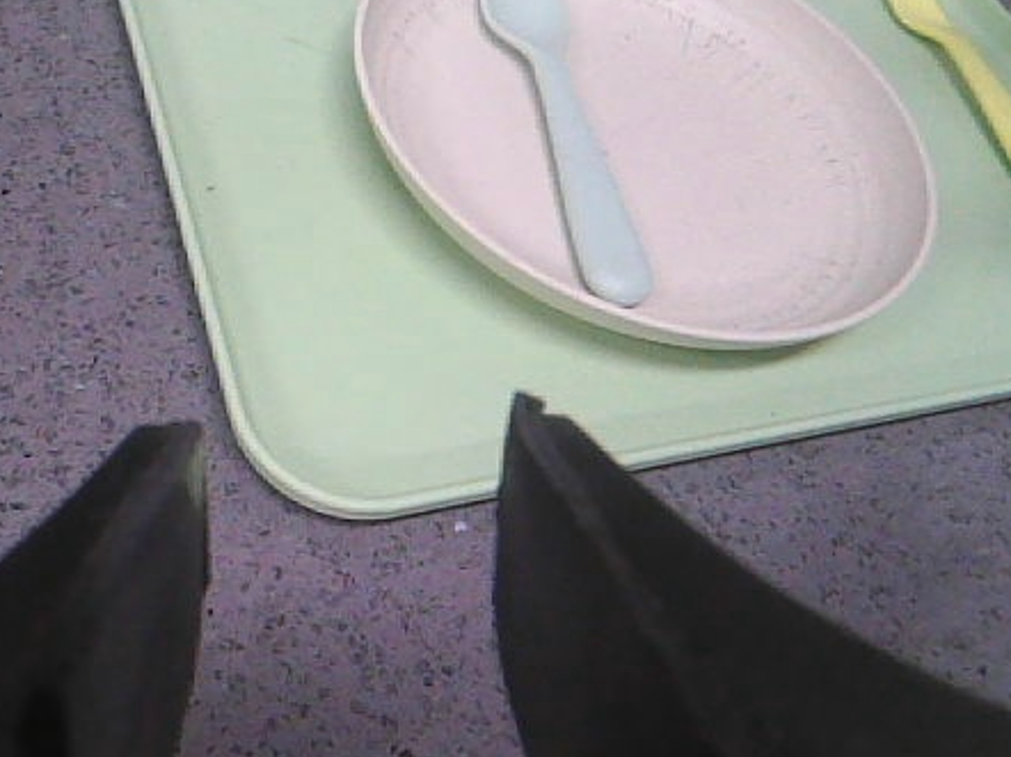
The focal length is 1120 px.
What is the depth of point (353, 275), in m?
0.33
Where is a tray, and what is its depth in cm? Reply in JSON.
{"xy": [373, 351], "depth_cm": 31.7}
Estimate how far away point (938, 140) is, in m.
0.44
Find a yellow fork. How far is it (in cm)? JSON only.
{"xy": [922, 8], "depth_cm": 48.8}
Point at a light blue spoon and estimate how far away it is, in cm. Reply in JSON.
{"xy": [524, 12], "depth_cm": 41.5}
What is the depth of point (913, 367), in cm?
35.4
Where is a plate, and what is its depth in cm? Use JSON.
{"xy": [769, 161], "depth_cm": 39.8}
